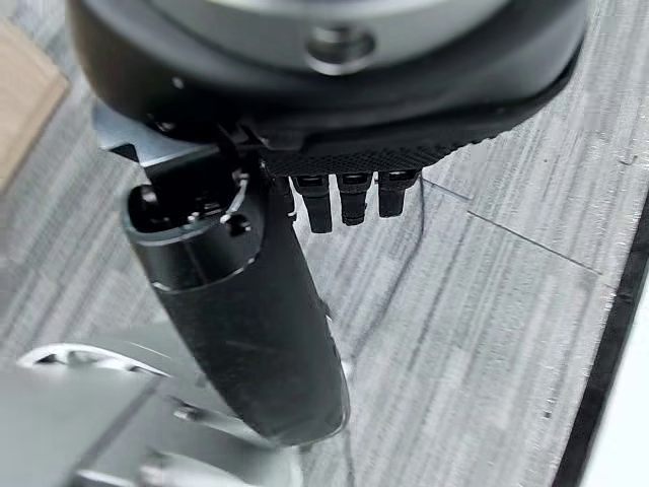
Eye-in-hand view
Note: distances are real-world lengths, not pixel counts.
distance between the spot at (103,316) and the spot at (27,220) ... 20.8 centimeters
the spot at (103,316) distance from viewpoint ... 49.0 centimeters
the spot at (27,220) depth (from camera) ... 50.2 centimeters
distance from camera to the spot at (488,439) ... 50.0 centimeters
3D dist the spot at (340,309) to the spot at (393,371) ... 13.5 centimeters
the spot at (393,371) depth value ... 50.8 centimeters
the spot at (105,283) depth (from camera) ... 49.7 centimeters
